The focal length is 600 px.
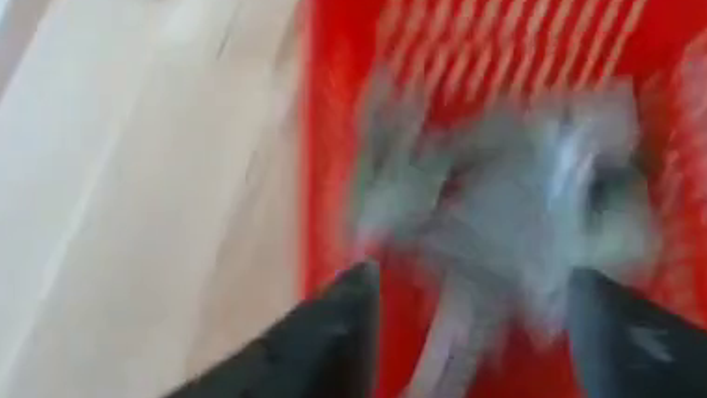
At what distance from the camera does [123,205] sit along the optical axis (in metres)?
0.21

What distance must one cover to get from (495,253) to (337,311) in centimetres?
10.3

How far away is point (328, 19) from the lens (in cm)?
16.4

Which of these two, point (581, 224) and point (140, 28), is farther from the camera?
point (140, 28)

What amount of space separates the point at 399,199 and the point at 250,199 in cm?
5.8

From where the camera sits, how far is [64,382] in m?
0.20

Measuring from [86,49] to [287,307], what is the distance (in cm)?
12.1

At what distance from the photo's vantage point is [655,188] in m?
0.18

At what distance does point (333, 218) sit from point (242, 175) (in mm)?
59

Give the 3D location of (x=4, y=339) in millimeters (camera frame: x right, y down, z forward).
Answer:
(-108, 44, 202)

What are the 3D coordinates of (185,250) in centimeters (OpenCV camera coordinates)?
(-5.4, 1.7, 20.4)

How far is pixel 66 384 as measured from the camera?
0.20 meters

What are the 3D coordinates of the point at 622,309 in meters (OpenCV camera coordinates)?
(0.039, 0.016, 0.083)

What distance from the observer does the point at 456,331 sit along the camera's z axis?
173mm

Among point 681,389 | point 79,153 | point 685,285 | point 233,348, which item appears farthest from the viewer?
point 79,153

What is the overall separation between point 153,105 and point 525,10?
0.13m

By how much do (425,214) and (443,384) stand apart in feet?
0.16

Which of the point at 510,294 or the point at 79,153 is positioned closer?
the point at 510,294

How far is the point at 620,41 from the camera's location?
172mm

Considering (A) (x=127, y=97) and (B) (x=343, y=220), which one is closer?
(B) (x=343, y=220)

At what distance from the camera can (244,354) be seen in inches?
2.89

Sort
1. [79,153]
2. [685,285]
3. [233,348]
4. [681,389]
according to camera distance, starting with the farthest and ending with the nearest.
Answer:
[79,153] > [233,348] > [685,285] > [681,389]

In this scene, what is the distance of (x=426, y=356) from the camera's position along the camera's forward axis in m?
0.17
